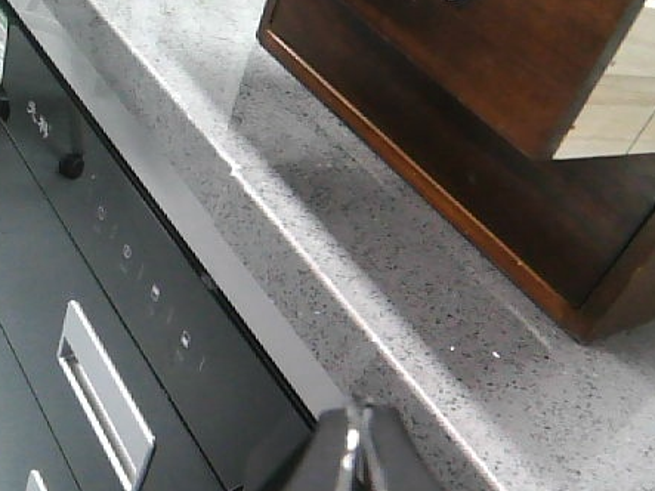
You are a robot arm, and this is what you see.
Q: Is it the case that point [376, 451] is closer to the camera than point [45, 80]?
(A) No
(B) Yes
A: B
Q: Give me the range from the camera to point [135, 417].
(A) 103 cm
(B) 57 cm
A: B
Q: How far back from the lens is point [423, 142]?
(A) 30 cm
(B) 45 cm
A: B
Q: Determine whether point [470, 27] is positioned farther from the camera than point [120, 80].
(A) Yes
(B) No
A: B
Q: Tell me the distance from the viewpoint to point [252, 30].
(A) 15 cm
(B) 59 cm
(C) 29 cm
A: B
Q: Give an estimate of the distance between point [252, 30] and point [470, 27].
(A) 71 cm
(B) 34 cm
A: B
